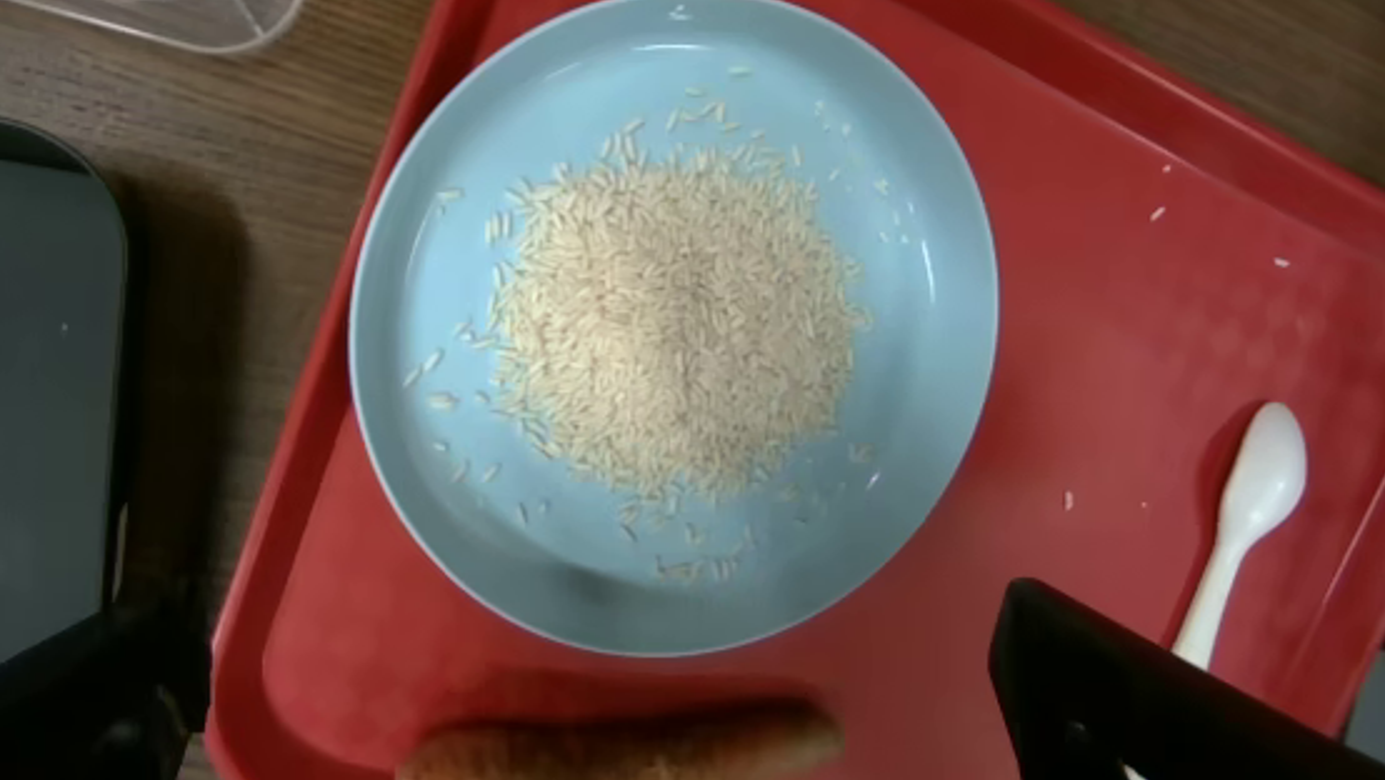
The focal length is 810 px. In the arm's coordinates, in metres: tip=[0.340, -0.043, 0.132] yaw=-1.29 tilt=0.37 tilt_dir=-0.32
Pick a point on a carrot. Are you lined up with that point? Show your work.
Carrot: at (758, 743)
Going straight down, the gripper lands at: (496, 384)
Offset right in the image: about 0.080 m
Offset up in the image: about -0.119 m
Image right, in the arm's axes = (cos(yaw), sin(yaw)) = (cos(-1.29), sin(-1.29)) = (0.277, -0.961)
Image up, in the arm's axes = (-sin(yaw), cos(yaw)) = (0.961, 0.277)
Move = offset right * image right + offset up * image up = 0.080 * (0.277, -0.961) + (-0.119) * (0.961, 0.277) = (-0.092, -0.110) m
Target = tip + move = (0.340, -0.043) + (-0.092, -0.110) = (0.248, -0.153) m
Length of the move = sqrt((-0.092)^2 + (-0.110)^2) = 0.143 m
Lined up (within 0.02 m)? 0.143 >= 0.02, so no
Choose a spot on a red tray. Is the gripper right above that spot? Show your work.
Red tray: at (1163, 323)
Going straight down, the gripper lands at: (496, 384)
Offset right in the image: about 0.230 m
Offset up in the image: about 0.011 m
Image right, in the arm's axes = (cos(yaw), sin(yaw)) = (cos(-1.29), sin(-1.29)) = (0.277, -0.961)
Image up, in the arm's axes = (-sin(yaw), cos(yaw)) = (0.961, 0.277)
Move = offset right * image right + offset up * image up = 0.230 * (0.277, -0.961) + 0.011 * (0.961, 0.277) = (0.074, -0.218) m
Target = tip + move = (0.340, -0.043) + (0.074, -0.218) = (0.414, -0.261) m
Length of the move = sqrt(0.074^2 + (-0.218)^2) = 0.230 m
Lined up (within 0.02 m)? 0.230 >= 0.02, so no
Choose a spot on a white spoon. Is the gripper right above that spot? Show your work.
White spoon: at (1263, 493)
Going straight down, the gripper lands at: (496, 384)
Offset right in the image: about 0.277 m
Offset up in the image: about -0.052 m
Image right, in the arm's axes = (cos(yaw), sin(yaw)) = (cos(-1.29), sin(-1.29)) = (0.277, -0.961)
Image up, in the arm's axes = (-sin(yaw), cos(yaw)) = (0.961, 0.277)
Move = offset right * image right + offset up * image up = 0.277 * (0.277, -0.961) + (-0.052) * (0.961, 0.277) = (0.027, -0.281) m
Target = tip + move = (0.340, -0.043) + (0.027, -0.281) = (0.367, -0.324) m
Length of the move = sqrt(0.027^2 + (-0.281)^2) = 0.282 m
Lined up (within 0.02 m)? 0.282 >= 0.02, so no
